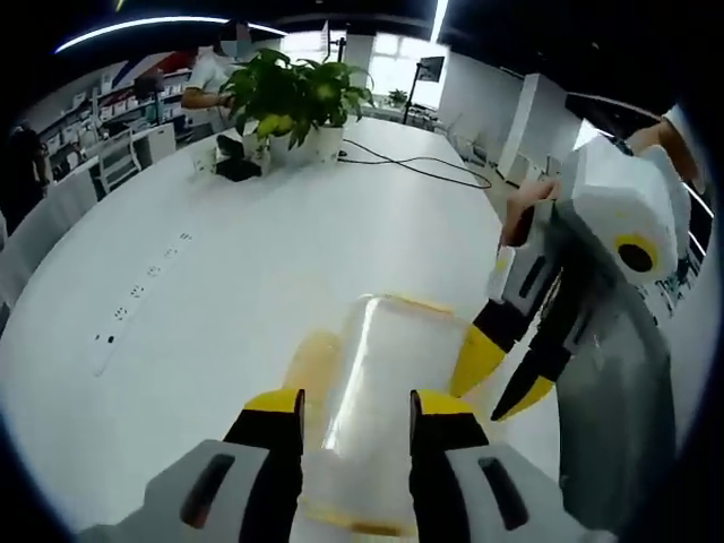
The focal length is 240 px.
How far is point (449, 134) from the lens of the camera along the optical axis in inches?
155.16

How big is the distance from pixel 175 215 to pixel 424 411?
50.1 centimetres

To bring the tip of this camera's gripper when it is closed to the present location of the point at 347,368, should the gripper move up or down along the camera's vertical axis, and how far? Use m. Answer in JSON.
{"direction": "down", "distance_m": 0.034}

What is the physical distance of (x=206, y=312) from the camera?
0.765 feet

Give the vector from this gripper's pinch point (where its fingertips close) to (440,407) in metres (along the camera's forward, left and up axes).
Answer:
(-0.039, -0.038, -0.003)

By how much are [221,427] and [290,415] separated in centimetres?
14.9

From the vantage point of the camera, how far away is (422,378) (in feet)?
0.725

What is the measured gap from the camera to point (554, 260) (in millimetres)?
98

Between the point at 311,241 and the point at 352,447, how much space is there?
10.77 inches

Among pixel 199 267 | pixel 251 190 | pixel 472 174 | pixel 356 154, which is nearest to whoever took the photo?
pixel 199 267

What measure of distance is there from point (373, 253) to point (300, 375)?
20.2 cm

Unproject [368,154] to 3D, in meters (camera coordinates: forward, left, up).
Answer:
(0.694, -0.035, 0.406)

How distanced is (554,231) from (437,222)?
0.359m

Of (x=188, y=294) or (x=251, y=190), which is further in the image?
(x=251, y=190)

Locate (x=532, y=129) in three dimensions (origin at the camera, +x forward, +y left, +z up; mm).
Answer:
(2971, -3390, 2922)

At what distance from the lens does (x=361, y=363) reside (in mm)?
225

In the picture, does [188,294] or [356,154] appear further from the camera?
[356,154]

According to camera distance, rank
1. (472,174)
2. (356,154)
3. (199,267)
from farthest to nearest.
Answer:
(472,174) → (356,154) → (199,267)

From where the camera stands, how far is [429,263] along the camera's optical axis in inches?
13.70

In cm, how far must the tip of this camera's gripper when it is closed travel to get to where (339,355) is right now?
10.8

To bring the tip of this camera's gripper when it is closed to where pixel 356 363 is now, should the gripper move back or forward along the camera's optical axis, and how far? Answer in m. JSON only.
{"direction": "forward", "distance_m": 0.100}

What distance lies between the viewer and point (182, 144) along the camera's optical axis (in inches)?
113.37

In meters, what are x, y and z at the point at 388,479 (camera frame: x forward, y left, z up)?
(0.148, -0.026, -0.167)

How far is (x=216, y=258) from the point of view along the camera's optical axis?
29.3 centimetres

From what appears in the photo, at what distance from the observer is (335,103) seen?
44.3 cm

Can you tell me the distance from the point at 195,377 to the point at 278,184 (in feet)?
1.357

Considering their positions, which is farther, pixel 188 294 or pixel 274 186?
pixel 274 186
